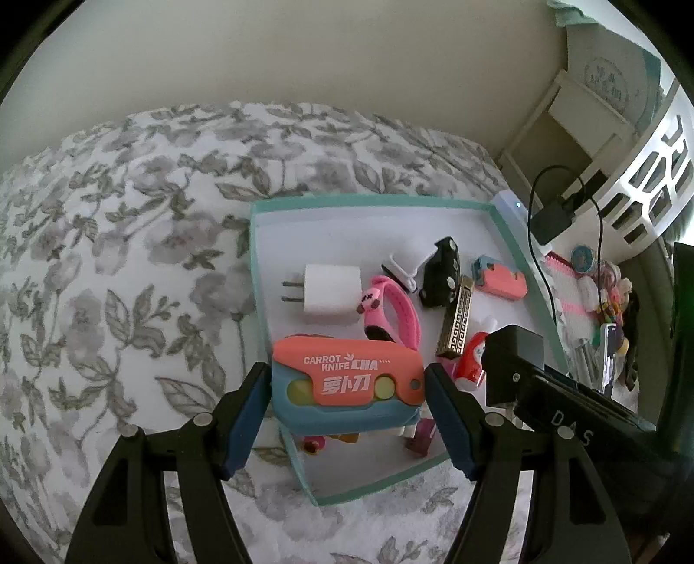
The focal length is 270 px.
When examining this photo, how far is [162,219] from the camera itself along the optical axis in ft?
0.692

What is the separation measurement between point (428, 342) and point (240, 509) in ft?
0.668

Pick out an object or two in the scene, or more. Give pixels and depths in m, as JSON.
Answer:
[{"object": "carrot knife toy", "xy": [347, 382], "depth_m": 0.105}, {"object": "teal-rimmed tray", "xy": [512, 245], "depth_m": 0.282}, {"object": "floral bed cover", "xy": [129, 260], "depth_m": 0.187}, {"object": "white charger", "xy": [331, 291], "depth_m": 0.190}]

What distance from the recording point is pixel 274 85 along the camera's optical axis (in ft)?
1.125

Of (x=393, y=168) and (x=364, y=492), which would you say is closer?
(x=364, y=492)

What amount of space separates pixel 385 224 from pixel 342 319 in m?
0.123

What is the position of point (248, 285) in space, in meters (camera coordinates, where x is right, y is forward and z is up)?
(-0.079, 0.207, 0.011)

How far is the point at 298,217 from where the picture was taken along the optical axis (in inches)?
9.19

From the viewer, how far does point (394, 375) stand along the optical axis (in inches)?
4.38

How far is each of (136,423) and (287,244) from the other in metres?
0.198

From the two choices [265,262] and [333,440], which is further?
[265,262]

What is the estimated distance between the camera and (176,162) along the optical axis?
0.244m

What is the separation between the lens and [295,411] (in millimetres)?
98

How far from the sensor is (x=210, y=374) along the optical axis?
0.565 ft

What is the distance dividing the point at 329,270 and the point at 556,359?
27.5cm

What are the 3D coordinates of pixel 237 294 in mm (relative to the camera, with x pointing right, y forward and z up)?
(-87, 202, 3)

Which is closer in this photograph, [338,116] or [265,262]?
[265,262]

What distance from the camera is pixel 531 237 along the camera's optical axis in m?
0.302
